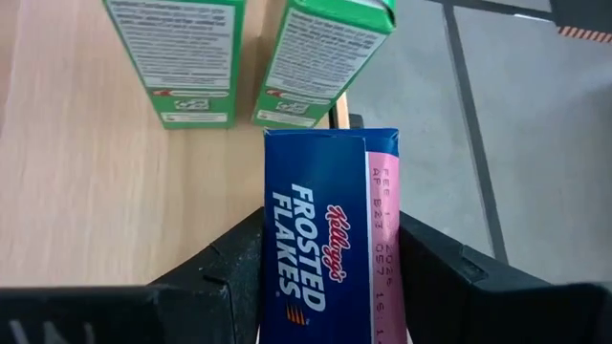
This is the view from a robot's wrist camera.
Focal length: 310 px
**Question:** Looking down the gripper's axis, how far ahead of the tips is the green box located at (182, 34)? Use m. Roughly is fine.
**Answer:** 0.02

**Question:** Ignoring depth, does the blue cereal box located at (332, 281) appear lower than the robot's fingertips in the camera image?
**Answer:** yes

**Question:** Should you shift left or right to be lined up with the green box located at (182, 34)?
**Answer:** left

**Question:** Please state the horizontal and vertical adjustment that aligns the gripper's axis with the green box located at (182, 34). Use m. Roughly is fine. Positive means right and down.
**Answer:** [-0.05, -0.06]

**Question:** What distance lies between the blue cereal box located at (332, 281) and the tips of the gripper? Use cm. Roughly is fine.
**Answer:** 3

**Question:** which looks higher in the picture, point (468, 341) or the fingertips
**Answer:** the fingertips

